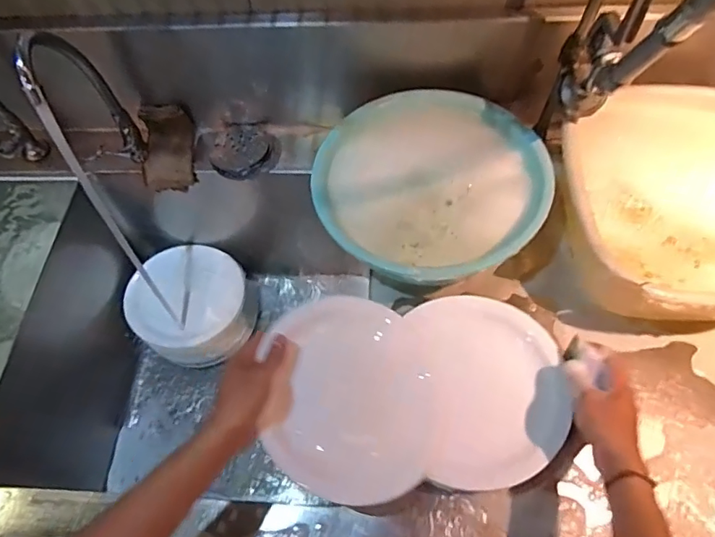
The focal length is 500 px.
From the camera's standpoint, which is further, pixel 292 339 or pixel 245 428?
pixel 292 339

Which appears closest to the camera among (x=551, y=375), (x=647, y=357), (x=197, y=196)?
(x=551, y=375)

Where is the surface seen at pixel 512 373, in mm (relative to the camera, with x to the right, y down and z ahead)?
(185, 125, 600)

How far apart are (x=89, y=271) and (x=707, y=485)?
3.210 feet

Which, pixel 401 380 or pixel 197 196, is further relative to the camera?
pixel 197 196

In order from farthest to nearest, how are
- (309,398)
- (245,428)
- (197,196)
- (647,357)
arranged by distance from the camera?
(197,196) > (647,357) > (309,398) > (245,428)

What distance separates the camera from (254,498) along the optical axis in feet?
1.98

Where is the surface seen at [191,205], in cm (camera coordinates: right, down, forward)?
(-34.8, -13.1, 105.1)

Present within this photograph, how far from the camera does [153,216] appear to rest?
3.426ft

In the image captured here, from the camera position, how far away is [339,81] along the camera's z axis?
0.88 meters

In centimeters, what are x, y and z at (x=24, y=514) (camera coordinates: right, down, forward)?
(-41.3, 30.5, 60.9)

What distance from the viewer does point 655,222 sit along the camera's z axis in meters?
0.66

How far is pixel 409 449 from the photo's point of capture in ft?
1.81

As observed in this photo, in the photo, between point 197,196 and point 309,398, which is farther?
point 197,196

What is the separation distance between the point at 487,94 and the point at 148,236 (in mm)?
733

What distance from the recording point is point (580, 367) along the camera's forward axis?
56.1cm

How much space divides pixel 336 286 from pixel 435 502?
0.60 meters

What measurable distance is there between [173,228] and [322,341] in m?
0.64

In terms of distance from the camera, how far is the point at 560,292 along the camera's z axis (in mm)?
709

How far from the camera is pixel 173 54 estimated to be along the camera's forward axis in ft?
2.85

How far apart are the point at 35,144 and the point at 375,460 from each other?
0.82 meters

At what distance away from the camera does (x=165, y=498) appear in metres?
0.43

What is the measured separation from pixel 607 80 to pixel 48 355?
34.86 inches
